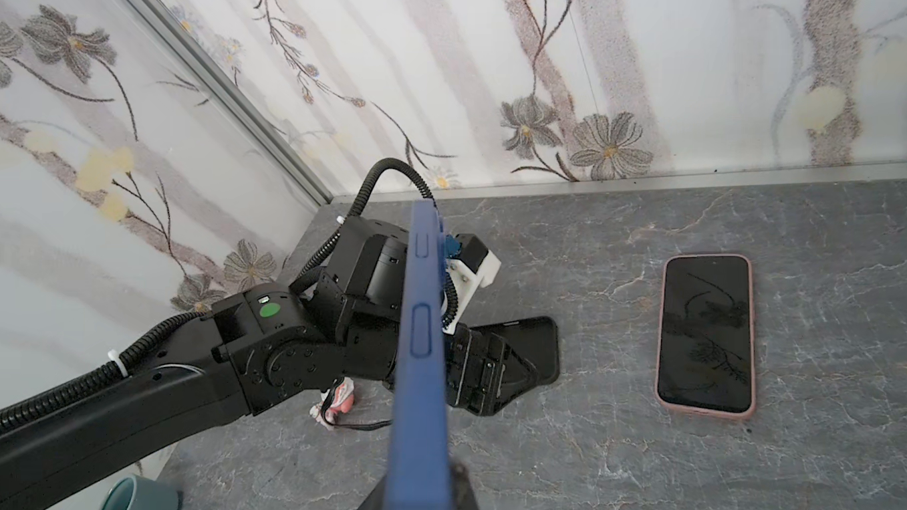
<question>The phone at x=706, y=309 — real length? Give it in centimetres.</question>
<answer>It measures roughly 14.8 cm.</answer>
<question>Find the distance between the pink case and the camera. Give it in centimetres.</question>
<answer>It's roughly 39.7 cm from the lens.</answer>
